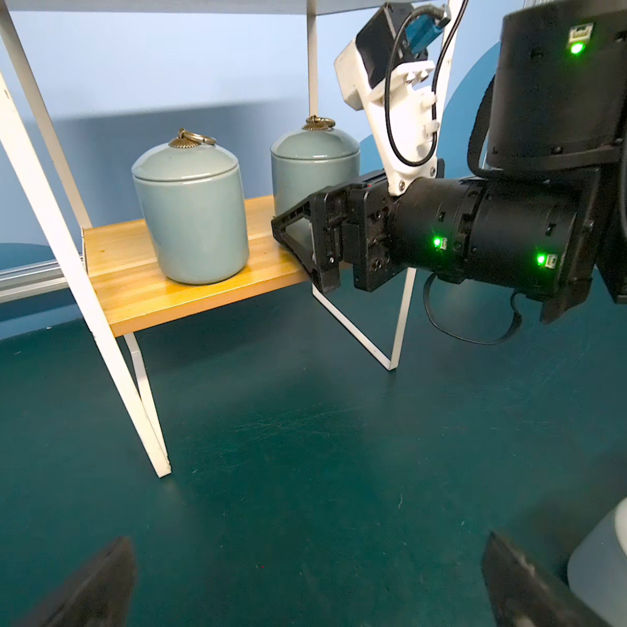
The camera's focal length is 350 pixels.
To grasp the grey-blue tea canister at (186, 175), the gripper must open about 0.071 metres.
